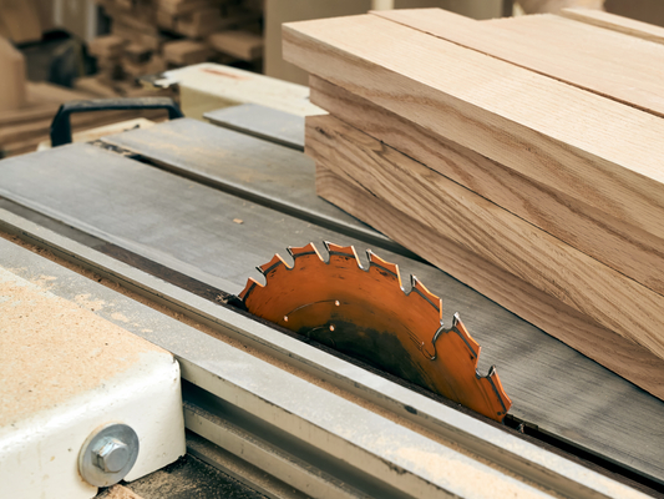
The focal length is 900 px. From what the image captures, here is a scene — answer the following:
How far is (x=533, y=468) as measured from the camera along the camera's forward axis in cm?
75

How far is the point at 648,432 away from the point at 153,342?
1.74ft

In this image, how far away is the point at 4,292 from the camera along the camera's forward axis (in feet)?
3.13

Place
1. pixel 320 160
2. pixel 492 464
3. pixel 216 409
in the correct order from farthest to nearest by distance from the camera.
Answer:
pixel 320 160 → pixel 216 409 → pixel 492 464

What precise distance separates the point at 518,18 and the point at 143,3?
3820 millimetres

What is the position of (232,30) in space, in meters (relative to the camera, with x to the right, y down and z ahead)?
(-0.52, -1.14, 4.87)

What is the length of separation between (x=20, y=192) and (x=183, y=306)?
662mm

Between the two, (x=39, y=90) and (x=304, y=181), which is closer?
(x=304, y=181)

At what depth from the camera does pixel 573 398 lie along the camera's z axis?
993mm

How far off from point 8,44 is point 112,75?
38.4 inches

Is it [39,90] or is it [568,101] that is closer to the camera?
[568,101]

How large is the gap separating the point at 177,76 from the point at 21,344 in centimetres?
161

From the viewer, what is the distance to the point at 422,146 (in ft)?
4.08

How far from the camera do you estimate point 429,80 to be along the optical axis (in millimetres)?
1177

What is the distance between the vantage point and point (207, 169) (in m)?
1.68

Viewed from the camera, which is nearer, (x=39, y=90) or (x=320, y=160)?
(x=320, y=160)

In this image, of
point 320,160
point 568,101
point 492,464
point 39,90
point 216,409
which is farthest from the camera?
point 39,90

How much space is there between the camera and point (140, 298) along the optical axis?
109cm

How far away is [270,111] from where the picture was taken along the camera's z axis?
204 centimetres

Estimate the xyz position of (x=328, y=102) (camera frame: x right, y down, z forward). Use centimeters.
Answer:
(0, -23, 143)

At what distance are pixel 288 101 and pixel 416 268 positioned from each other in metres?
0.95

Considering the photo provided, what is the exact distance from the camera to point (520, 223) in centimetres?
111

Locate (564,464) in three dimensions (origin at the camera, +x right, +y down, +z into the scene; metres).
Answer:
(0.20, 0.18, 0.75)
